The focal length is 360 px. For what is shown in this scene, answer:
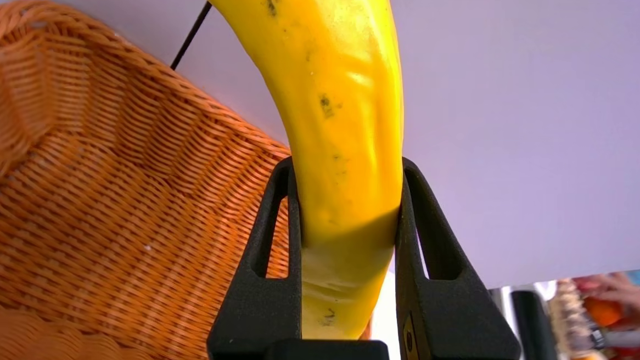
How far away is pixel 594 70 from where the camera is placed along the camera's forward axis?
7.50 inches

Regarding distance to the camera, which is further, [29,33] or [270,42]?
[29,33]

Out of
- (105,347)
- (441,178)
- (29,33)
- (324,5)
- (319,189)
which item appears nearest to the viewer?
(324,5)

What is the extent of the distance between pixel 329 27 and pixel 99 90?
0.735ft

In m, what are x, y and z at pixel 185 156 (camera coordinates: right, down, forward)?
(-0.103, -0.018, 0.270)

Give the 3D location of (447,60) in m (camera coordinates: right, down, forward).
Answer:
(0.070, -0.066, 0.198)

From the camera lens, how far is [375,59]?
3.12 inches

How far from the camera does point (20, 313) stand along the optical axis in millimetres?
197

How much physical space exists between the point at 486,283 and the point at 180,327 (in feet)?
1.110

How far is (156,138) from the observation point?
0.260 meters

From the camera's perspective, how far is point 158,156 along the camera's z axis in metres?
0.271

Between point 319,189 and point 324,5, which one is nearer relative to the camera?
point 324,5

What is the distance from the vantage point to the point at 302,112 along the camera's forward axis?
8.5 centimetres

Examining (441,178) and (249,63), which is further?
(441,178)

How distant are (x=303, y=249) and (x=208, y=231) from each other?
0.668ft

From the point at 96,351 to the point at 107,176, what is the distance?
120 millimetres

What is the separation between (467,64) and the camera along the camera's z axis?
0.198m

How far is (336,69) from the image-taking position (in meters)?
0.078

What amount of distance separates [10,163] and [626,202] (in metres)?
0.427

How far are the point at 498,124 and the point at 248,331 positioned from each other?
214mm

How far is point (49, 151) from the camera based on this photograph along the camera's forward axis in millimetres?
239

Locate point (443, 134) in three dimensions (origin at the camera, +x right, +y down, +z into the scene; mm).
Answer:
(83, -31, 242)

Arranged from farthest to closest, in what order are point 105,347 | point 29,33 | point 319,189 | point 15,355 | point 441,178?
point 441,178, point 105,347, point 29,33, point 15,355, point 319,189
